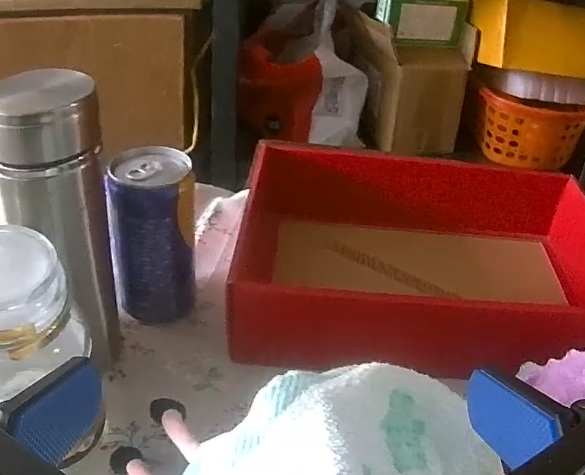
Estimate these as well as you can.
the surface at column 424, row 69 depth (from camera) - 78.8 centimeters
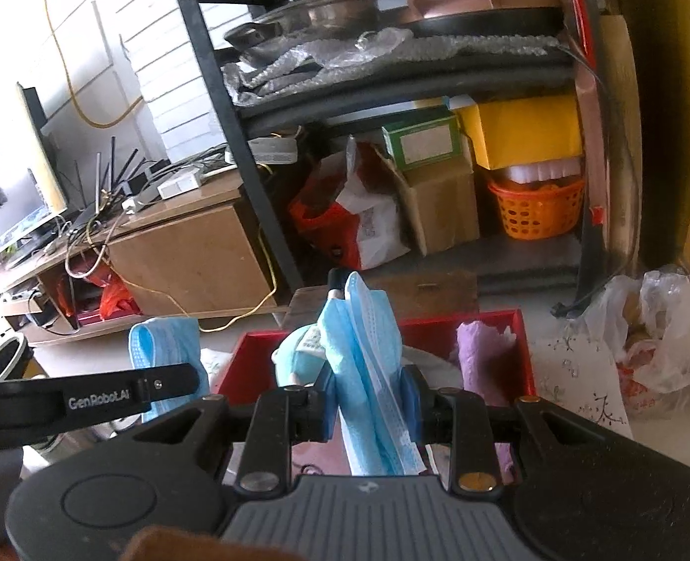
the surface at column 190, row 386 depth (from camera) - 18.4 centimeters
